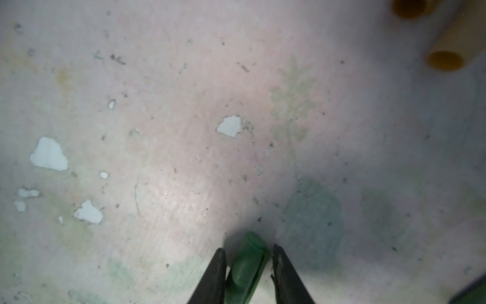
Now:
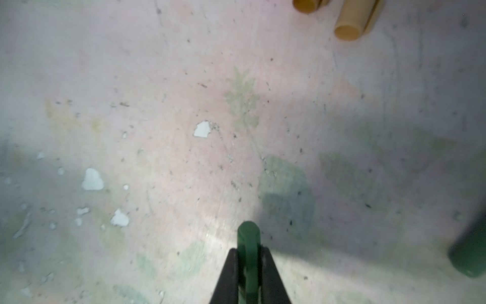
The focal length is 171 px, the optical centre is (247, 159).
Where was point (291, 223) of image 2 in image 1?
[311, 252]
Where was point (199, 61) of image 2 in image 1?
[245, 32]
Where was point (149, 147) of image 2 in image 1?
[149, 130]
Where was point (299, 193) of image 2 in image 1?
[329, 224]
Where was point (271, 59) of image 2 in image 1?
[341, 62]
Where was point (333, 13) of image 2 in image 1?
[431, 29]
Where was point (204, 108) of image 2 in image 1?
[238, 99]
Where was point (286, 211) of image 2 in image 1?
[310, 240]
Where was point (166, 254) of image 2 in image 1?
[151, 264]
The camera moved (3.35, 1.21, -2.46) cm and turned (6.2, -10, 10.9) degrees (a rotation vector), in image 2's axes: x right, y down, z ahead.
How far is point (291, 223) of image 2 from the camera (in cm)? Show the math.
In image 1: (311, 252)
Lens distortion: small, but non-square pixels can throw off triangulation
Depth by eye ≈ 10.6 cm
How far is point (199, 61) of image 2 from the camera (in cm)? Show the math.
In image 1: (245, 32)
Lens distortion: small, but non-square pixels can throw off triangulation
Depth by eye ≈ 10.6 cm
